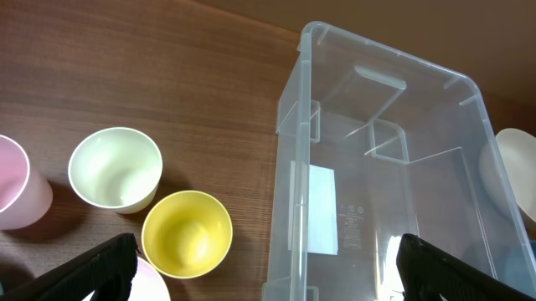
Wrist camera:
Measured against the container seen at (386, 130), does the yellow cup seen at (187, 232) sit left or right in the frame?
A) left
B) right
A

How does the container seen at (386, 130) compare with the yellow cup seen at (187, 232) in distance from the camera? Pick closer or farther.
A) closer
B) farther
B

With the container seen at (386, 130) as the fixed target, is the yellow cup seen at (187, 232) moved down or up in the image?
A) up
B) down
A

